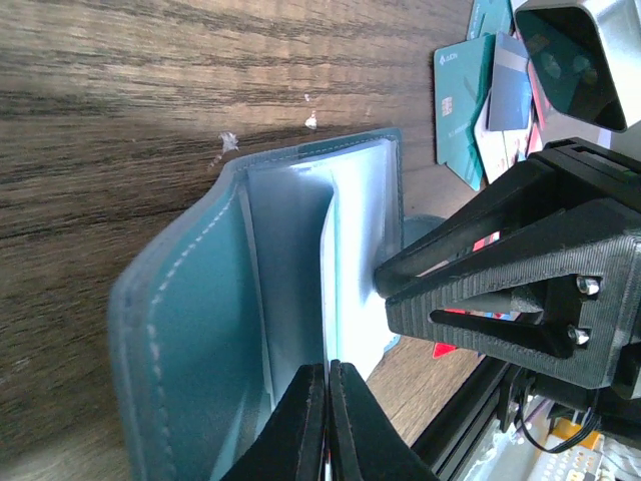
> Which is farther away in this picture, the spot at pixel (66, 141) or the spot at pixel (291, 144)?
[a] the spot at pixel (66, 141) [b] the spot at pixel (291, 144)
b
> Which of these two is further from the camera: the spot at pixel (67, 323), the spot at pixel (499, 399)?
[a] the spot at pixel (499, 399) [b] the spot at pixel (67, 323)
a
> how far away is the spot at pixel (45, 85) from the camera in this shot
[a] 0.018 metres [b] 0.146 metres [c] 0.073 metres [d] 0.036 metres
c
